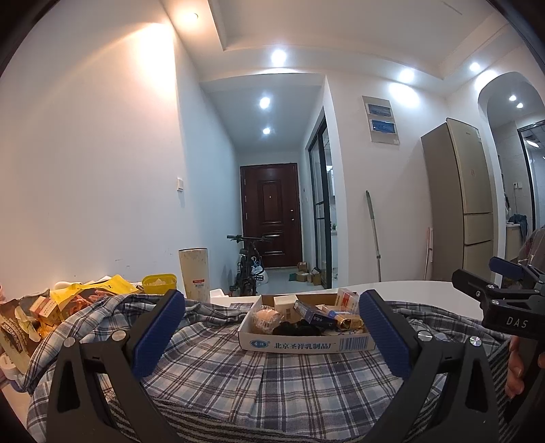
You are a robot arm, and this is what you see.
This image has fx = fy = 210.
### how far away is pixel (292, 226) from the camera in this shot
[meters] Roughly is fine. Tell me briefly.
The camera is separated from pixel (292, 226) by 4.4 m.

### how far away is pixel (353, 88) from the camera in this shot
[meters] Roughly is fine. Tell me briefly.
The camera is separated from pixel (353, 88) by 1.6 m.

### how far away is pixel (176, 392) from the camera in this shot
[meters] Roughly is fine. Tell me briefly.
The camera is separated from pixel (176, 392) by 0.2 m.

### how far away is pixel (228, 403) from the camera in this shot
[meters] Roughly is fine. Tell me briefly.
The camera is separated from pixel (228, 403) by 0.2 m.

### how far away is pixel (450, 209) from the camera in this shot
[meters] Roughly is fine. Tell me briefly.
The camera is separated from pixel (450, 209) by 1.3 m.

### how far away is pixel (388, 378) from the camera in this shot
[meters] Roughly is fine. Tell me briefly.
The camera is separated from pixel (388, 378) by 0.2 m.

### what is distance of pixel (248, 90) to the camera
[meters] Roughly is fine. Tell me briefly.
Looking through the camera, pixel (248, 90) is about 2.0 m away.

